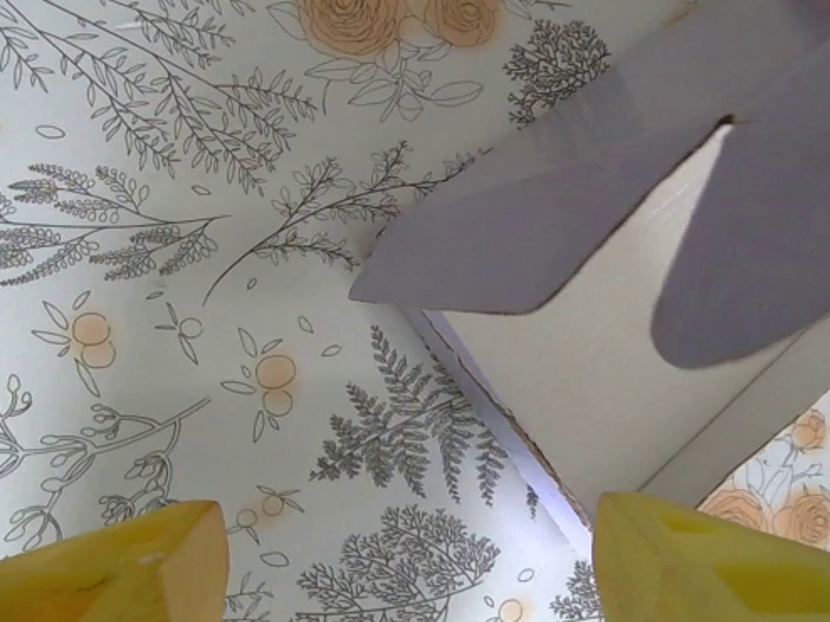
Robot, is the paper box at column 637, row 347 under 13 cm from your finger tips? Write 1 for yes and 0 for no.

0

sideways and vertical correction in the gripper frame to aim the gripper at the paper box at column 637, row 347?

right: 9.0 cm, down: 5.8 cm

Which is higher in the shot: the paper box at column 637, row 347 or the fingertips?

the paper box at column 637, row 347

